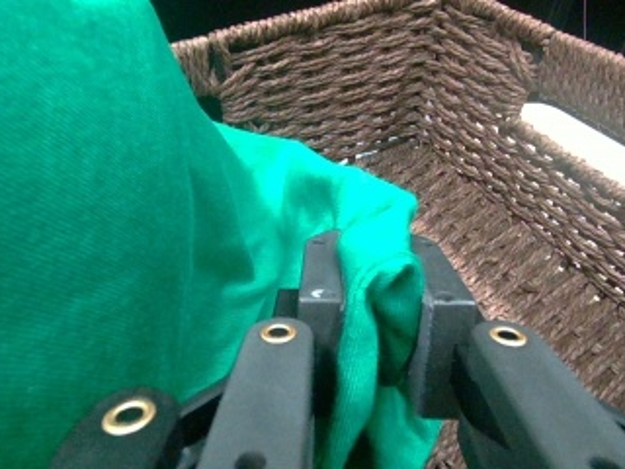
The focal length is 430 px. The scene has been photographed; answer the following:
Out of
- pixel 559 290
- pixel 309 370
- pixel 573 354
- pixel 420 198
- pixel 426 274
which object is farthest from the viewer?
pixel 420 198

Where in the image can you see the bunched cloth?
[59, 243]

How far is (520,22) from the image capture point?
0.215 m

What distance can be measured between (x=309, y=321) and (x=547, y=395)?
0.037 metres

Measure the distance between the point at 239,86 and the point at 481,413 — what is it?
215 millimetres

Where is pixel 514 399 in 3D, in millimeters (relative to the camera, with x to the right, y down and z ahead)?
(27, 22, 55)

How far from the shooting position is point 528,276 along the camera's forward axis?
0.808 ft

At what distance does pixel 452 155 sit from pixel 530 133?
0.238ft

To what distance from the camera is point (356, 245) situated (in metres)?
0.087

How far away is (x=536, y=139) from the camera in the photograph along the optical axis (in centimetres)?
22.9

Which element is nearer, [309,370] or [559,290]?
[309,370]

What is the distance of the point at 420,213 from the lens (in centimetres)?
28.6

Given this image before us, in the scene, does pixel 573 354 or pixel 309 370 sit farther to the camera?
pixel 573 354

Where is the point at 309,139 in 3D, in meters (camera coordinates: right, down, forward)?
(-0.002, -0.064, 0.287)

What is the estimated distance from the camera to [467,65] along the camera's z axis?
0.838 feet

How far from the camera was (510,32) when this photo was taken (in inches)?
8.77

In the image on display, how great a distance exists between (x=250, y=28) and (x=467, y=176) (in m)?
0.176

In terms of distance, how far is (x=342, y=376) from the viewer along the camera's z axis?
0.074m
